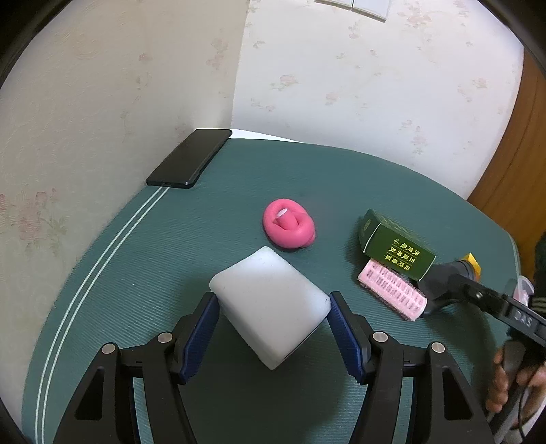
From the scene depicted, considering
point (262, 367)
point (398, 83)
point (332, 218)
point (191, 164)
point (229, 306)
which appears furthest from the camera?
point (398, 83)

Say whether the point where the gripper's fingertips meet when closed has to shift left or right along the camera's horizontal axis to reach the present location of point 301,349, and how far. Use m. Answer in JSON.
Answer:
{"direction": "right", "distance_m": 0.021}

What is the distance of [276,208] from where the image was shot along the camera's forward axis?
207mm

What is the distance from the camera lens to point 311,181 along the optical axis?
0.259m

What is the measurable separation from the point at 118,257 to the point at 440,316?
0.340 metres

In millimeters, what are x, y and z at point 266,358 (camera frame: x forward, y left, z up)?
(94, 4, -60)

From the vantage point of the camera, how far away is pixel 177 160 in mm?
261

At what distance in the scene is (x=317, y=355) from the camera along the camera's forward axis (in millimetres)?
138

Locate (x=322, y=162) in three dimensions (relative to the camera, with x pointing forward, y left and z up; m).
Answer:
(0.280, -0.068, 0.109)

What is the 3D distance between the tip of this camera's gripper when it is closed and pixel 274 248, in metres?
0.072

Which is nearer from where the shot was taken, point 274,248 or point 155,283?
point 155,283

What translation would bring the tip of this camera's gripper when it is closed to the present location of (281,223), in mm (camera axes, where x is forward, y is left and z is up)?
(52, -6, 48)

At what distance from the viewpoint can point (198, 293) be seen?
0.518 ft

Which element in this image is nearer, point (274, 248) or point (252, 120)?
point (274, 248)

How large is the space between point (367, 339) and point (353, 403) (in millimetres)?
93

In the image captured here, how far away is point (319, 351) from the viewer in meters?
0.140

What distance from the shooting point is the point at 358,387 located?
121 millimetres

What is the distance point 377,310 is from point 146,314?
0.198 metres

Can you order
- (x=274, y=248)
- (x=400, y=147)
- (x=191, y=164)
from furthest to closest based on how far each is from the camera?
1. (x=400, y=147)
2. (x=191, y=164)
3. (x=274, y=248)

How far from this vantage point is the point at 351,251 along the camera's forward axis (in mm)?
207

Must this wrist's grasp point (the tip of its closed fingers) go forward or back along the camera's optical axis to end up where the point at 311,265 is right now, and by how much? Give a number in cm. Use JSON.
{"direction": "forward", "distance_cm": 6.1}

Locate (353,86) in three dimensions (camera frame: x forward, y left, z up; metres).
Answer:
(0.389, -0.194, 0.373)

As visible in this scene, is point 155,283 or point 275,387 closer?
point 275,387

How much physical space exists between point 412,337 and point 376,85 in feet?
1.754

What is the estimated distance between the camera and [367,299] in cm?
17.5

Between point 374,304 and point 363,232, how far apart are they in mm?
71

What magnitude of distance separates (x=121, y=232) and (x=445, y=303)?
1.141 feet
